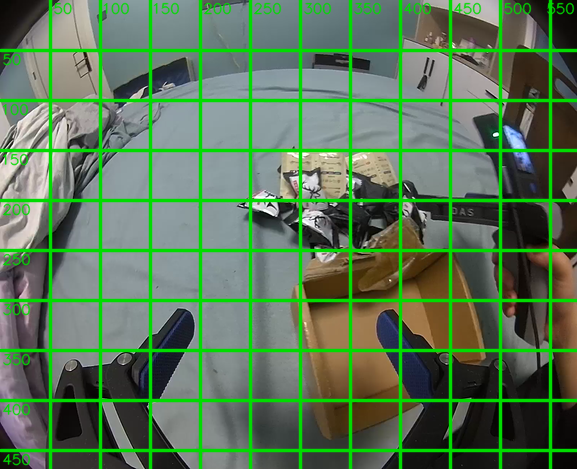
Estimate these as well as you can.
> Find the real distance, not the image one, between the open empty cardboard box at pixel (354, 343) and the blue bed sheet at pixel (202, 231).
approximately 9 inches
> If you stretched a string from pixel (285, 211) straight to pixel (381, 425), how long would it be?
approximately 11 inches
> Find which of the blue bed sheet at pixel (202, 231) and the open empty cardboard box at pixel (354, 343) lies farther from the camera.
the blue bed sheet
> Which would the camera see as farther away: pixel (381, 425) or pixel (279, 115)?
pixel (279, 115)
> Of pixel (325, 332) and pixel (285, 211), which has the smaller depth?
pixel (325, 332)
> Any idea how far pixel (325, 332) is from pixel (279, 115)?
approximately 18 inches
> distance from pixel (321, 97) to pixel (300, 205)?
approximately 16 inches
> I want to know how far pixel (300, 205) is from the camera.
approximately 11 inches
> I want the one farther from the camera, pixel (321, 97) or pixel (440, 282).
pixel (321, 97)
